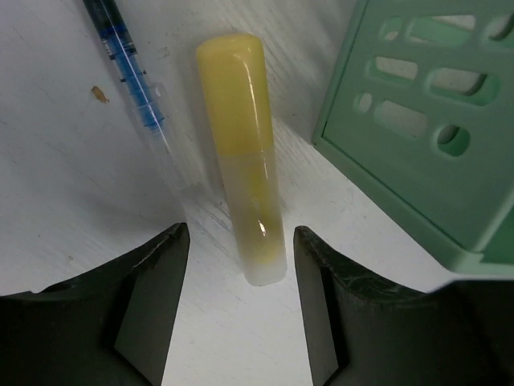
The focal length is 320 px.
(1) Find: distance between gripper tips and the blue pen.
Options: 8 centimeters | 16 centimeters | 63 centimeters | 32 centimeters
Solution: 8 centimeters
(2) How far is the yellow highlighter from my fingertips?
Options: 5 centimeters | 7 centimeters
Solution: 5 centimeters
